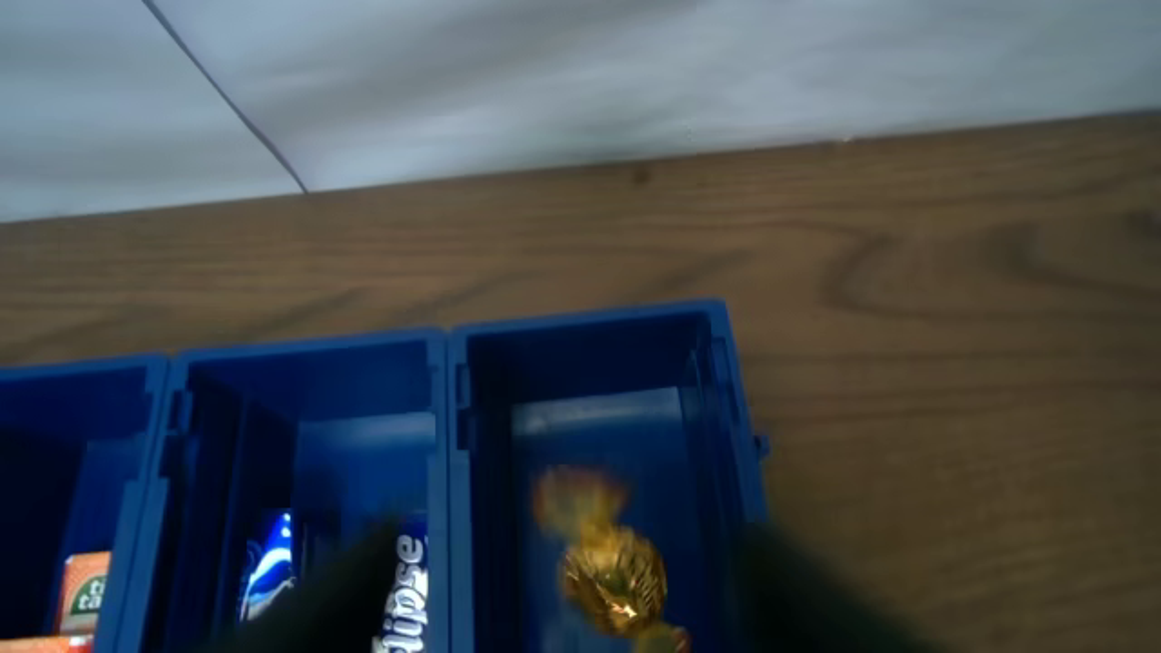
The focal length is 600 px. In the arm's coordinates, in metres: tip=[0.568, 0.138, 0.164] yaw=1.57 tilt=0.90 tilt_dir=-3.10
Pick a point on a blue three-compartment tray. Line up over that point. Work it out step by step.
Blue three-compartment tray: at (356, 428)
Going straight down, the gripper lands at: (597, 559)
Error right in the image ~ -0.112 m
Error up in the image ~ 0.053 m
Image right, in the arm's axes = (cos(yaw), sin(yaw)) = (cos(1.57), sin(1.57)) = (0.001, 1.000)
Image up, in the arm's axes = (-sin(yaw), cos(yaw)) = (-1.000, 0.001)
Move = error right * image right + error up * image up = -0.112 * (0.001, 1.000) + 0.053 * (-1.000, 0.001) = (-0.053, -0.112) m
Target = tip + move = (0.568, 0.138) + (-0.053, -0.112) = (0.515, 0.026) m
Length of the move = sqrt((-0.053)**2 + (-0.112)**2) = 0.124 m
Lined up before moving (within 0.02 m)? 0.124 >= 0.02, so no
